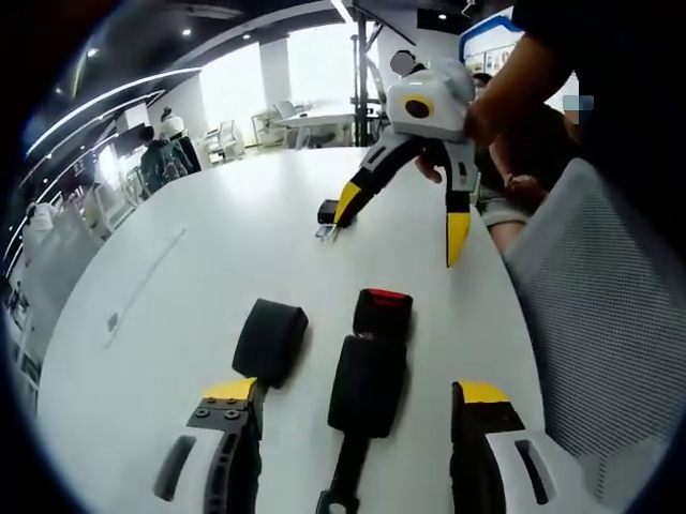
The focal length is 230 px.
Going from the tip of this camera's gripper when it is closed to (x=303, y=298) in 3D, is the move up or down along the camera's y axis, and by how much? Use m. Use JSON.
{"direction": "up", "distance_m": 0.030}

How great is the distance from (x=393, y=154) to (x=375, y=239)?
0.116 meters

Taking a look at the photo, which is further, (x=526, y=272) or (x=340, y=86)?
(x=340, y=86)

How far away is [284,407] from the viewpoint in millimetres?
157

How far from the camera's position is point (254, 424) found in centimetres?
7.0

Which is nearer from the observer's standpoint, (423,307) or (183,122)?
(423,307)

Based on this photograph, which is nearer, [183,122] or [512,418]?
[512,418]

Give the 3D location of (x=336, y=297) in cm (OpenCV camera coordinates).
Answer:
(-1.7, 2.7, 23.4)

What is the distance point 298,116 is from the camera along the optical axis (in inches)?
74.99

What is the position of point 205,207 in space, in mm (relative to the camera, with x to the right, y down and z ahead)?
(-333, -146, 420)

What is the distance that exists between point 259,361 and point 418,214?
29.6cm

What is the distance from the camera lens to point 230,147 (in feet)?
11.583

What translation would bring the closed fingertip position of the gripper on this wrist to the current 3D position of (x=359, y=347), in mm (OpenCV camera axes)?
(2, -2, 46)

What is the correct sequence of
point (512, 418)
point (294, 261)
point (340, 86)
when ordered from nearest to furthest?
1. point (512, 418)
2. point (294, 261)
3. point (340, 86)

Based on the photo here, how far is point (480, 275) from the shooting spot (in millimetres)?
244

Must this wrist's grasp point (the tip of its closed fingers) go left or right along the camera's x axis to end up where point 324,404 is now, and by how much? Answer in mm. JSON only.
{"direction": "left", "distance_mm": 26}

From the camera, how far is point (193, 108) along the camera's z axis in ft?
9.813

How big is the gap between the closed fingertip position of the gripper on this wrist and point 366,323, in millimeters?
73

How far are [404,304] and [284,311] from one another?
0.104 m

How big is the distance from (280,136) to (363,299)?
15.018ft

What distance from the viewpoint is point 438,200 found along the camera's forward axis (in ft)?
1.204

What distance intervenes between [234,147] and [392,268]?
479.6cm

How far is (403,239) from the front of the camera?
29.4 centimetres

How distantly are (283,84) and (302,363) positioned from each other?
15.250 feet

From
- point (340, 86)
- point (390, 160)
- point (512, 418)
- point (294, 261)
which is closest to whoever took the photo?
point (512, 418)

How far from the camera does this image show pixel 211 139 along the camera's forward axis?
3220mm

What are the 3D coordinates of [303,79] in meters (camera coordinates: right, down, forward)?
(-0.871, -3.441, 2.915)
